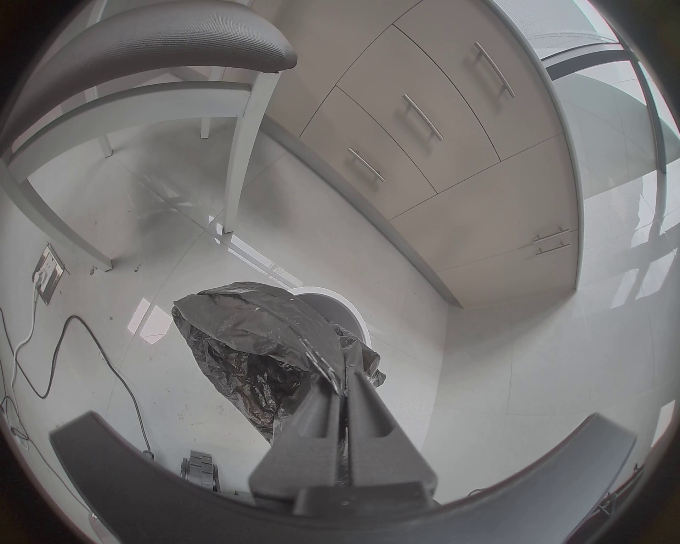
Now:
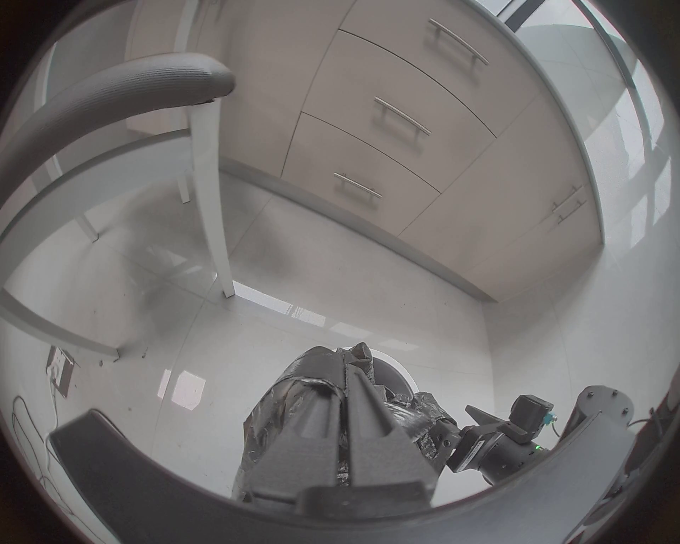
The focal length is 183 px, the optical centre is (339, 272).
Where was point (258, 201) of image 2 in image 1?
[271, 154]
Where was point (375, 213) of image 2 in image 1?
[374, 194]
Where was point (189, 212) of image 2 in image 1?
[205, 148]
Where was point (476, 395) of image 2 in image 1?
[421, 382]
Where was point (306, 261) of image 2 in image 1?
[302, 219]
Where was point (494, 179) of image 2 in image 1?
[488, 196]
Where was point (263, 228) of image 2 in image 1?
[271, 180]
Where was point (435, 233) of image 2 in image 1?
[423, 227]
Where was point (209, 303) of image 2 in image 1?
[207, 234]
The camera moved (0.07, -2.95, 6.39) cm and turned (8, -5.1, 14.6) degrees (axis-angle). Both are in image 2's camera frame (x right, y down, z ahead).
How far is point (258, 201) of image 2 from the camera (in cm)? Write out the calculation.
In image 1: (271, 154)
Lens distortion: too large to triangulate
Depth by eye ~ 59.8 cm
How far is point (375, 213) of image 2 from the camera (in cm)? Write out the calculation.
In image 1: (374, 194)
Lens distortion: small
With the camera's turn undone = (374, 194) rotated by (-8, 5.1, -14.6) degrees = (372, 214)
Parallax in x = 372 - 375 = -3 px, too small to triangulate
Depth by eye ~ 58.7 cm
